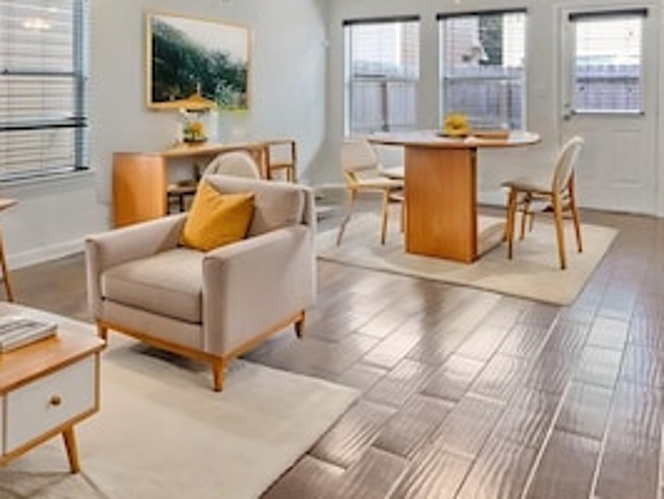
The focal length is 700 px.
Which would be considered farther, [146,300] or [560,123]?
[560,123]

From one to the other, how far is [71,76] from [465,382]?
11.8 feet

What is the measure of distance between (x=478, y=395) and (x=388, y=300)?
4.36 feet

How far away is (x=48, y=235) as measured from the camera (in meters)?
5.09

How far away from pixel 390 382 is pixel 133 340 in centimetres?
128

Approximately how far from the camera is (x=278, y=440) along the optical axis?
280cm

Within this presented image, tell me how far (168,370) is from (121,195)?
2.71 meters

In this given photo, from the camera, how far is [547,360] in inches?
151

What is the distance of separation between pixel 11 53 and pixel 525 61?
557cm

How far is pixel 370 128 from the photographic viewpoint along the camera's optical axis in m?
9.10

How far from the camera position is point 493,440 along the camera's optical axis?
3.00 metres

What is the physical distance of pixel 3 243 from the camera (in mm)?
4517

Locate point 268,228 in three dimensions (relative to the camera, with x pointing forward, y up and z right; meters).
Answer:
(3.72, 0.12, -0.35)

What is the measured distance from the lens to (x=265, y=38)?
7716 mm

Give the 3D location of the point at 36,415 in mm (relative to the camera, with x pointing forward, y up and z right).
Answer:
(2193, -529, -944)

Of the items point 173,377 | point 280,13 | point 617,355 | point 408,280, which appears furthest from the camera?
point 280,13

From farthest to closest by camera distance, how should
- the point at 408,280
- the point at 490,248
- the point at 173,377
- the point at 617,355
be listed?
the point at 490,248 → the point at 408,280 → the point at 617,355 → the point at 173,377

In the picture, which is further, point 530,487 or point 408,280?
point 408,280

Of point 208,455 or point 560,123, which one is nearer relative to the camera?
point 208,455

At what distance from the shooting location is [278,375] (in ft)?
11.1

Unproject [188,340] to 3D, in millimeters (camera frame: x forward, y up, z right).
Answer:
(3190, -400, -659)

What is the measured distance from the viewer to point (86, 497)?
2288 mm

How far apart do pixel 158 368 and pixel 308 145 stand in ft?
19.4
